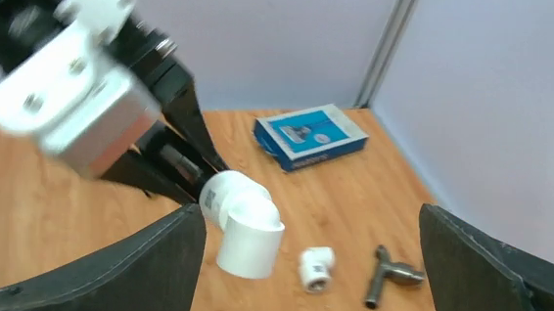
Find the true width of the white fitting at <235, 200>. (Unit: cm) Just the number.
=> 3.3
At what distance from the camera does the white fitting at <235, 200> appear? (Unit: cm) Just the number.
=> 24.1
